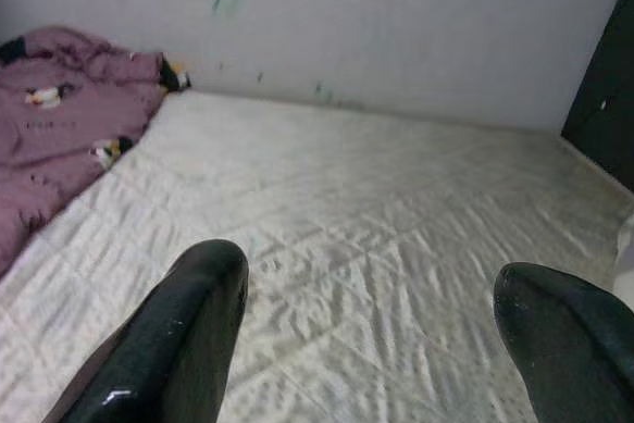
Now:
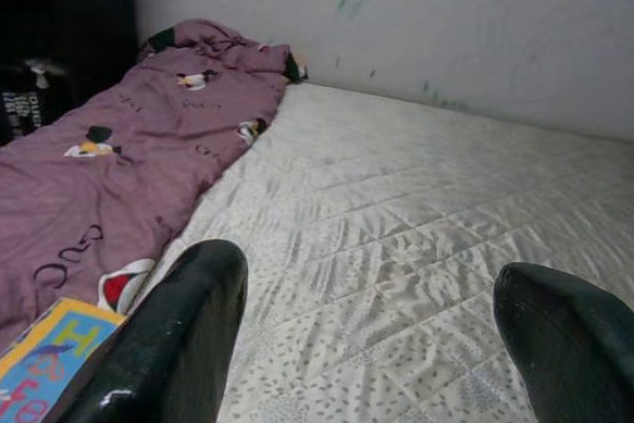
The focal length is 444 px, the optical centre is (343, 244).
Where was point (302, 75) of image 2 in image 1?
[184, 83]
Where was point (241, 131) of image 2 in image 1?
[97, 152]
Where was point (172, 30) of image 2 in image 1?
[21, 40]
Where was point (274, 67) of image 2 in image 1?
[146, 77]
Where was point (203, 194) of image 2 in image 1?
[38, 232]
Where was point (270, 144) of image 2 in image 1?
[134, 164]
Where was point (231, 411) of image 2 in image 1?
out of view
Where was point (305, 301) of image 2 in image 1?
hidden
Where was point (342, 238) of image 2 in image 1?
hidden
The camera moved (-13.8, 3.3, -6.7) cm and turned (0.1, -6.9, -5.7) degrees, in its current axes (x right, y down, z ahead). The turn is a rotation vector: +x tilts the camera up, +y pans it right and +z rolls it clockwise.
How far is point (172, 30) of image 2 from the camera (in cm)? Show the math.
Same point in image 1: (21, 40)
Lens distortion: small
With the camera's turn undone = (21, 40) rotated by (-0.1, 6.9, 5.7) degrees = (116, 29)
Disparity in x = 116 - 172 = -56 px
Pixels from centre = 116 - 343 = -227 px
Depth = (focal length · move right - pixels from centre · move ahead) / disparity = (444 · (-13.8) - (-227) · (-6.7)) / (-56) = (-6127.2 - 1520.9) / (-56) = -7648.1 / (-56) = 136.6 cm
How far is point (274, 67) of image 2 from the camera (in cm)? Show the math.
Same point in image 1: (146, 77)
Lens distortion: small
With the camera's turn undone = (146, 77) rotated by (-0.1, 6.9, 5.7) degrees = (223, 70)
Disparity in x = 223 - 274 = -51 px
Pixels from centre = 223 - 343 = -120 px
Depth = (focal length · move right - pixels from centre · move ahead) / disparity = (444 · (-13.8) - (-120) · (-6.7)) / (-51) = (-6127.2 - 804) / (-51) = -6931.2 / (-51) = 135.9 cm
